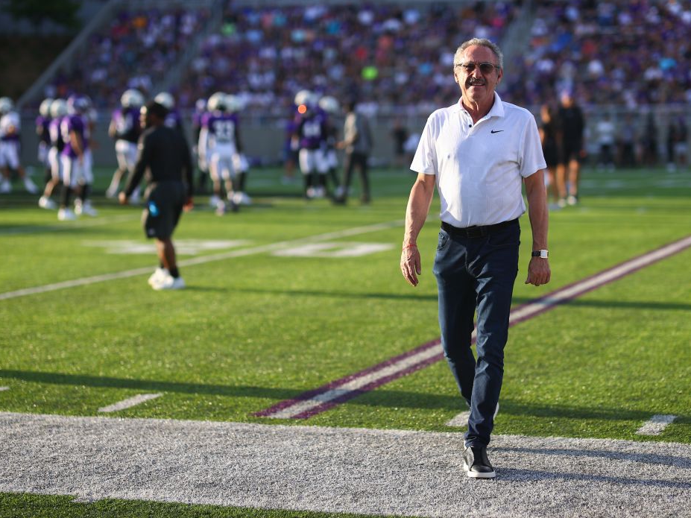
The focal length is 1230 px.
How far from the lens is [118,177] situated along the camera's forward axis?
919 inches

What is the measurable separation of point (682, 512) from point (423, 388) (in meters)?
2.56

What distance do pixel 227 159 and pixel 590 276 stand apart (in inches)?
396

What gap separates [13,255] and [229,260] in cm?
259

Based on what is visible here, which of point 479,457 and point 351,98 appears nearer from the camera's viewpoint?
point 479,457

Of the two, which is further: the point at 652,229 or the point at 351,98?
the point at 351,98

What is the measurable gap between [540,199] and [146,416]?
2.39 meters

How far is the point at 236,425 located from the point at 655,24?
34.9 m

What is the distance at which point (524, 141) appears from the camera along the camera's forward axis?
535 centimetres

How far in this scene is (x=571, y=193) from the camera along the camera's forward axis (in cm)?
2225

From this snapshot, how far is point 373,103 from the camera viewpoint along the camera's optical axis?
41.7 metres

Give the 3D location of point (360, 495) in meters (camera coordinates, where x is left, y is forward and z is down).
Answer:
(-0.06, 4.85, 0.93)

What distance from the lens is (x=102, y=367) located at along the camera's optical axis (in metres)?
7.75

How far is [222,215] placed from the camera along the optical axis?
2029 centimetres

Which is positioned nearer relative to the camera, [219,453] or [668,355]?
[219,453]

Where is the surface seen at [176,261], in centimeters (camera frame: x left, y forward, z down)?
(174, 1271, 3)

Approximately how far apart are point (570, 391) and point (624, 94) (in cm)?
3361

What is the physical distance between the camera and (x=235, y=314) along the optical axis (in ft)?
32.6

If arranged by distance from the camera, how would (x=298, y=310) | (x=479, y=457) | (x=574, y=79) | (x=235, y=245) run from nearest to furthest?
(x=479, y=457) < (x=298, y=310) < (x=235, y=245) < (x=574, y=79)

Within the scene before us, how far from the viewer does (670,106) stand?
38.3 metres

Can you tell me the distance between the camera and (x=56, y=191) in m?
25.2

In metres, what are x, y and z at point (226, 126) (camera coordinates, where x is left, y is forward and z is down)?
(2.02, 21.06, -2.26)

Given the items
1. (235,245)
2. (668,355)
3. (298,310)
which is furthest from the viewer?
(235,245)
